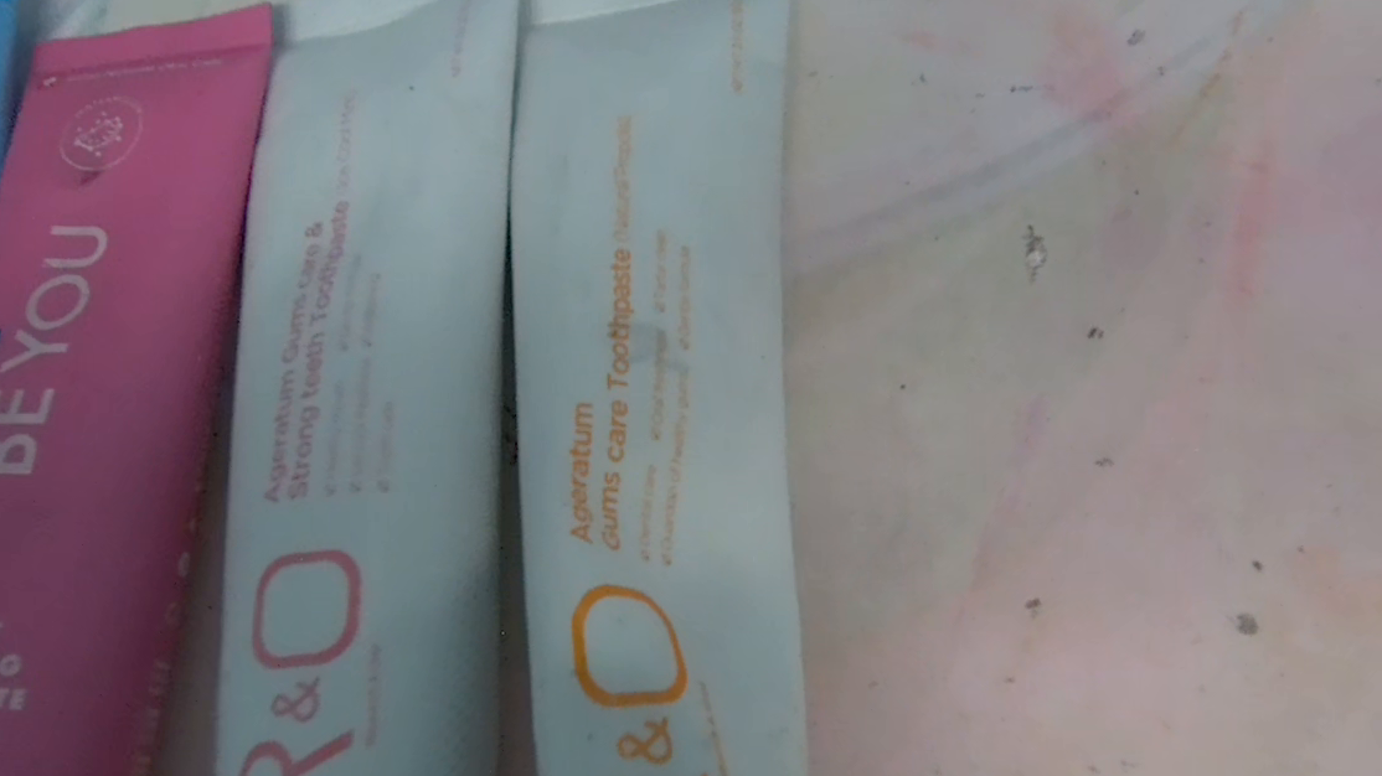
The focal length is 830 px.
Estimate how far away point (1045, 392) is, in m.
0.132
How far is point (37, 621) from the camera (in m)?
0.109
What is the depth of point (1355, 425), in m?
0.130
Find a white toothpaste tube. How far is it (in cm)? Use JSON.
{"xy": [365, 434], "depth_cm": 11.0}
